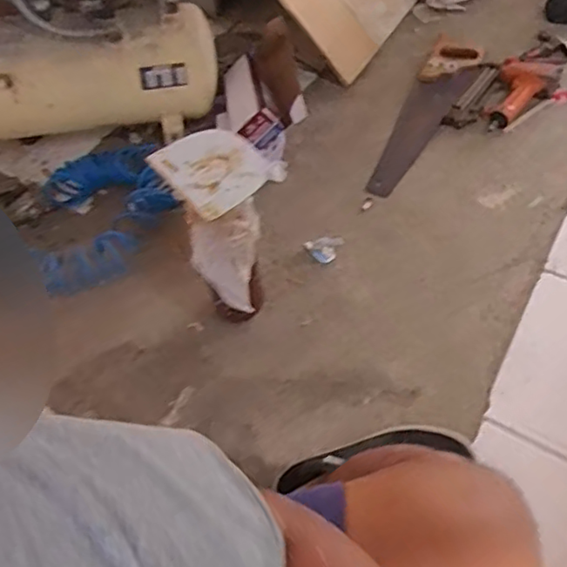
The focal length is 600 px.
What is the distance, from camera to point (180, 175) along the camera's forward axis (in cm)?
78.7

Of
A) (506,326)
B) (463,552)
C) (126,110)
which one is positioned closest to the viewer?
(463,552)

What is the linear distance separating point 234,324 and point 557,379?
509 mm

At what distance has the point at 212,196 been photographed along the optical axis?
75.6cm

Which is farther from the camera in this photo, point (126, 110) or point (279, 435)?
point (126, 110)

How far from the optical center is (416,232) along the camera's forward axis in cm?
110.2

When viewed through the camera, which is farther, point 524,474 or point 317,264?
point 317,264

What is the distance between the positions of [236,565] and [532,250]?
930 mm

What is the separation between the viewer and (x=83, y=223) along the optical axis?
117.0 centimetres

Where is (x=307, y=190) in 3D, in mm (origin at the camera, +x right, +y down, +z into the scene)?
(49, -187, 1185)

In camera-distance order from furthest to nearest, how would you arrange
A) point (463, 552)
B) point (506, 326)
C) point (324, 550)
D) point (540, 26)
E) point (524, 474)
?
point (540, 26) > point (506, 326) > point (524, 474) > point (463, 552) > point (324, 550)

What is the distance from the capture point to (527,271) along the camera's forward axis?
3.365 ft

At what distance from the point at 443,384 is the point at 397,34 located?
37.72 inches

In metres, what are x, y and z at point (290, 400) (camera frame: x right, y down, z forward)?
(0.011, 0.174, 0.935)

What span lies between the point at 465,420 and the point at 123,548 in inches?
29.32

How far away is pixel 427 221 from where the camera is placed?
1.11 metres

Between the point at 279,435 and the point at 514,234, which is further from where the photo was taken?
the point at 514,234

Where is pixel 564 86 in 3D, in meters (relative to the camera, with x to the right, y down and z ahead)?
(0.618, -0.432, 1.266)

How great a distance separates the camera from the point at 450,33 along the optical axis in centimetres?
142.1

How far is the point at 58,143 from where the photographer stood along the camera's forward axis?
129.8 cm

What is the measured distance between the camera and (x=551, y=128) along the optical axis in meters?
1.21

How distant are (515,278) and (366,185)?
12.95 inches

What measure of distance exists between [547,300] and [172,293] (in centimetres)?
64.1
